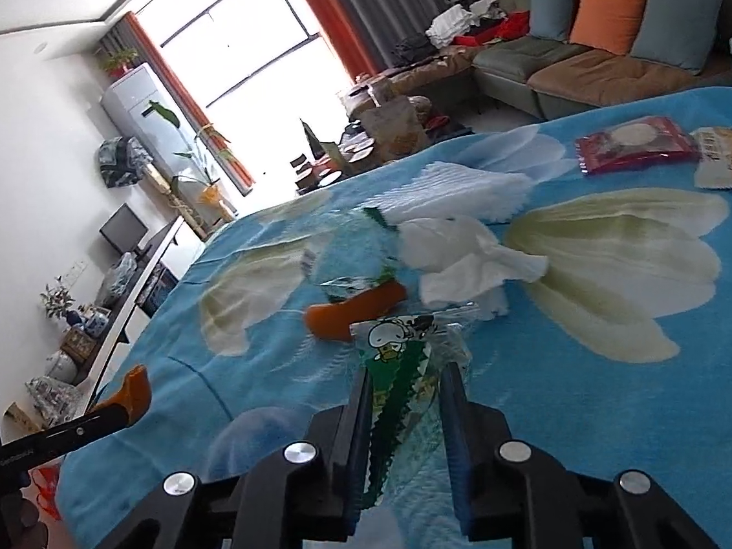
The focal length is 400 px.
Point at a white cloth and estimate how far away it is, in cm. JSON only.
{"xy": [463, 264], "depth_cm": 19.0}
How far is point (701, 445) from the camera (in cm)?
9.9
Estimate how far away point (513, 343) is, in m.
0.173
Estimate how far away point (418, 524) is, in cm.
13.1
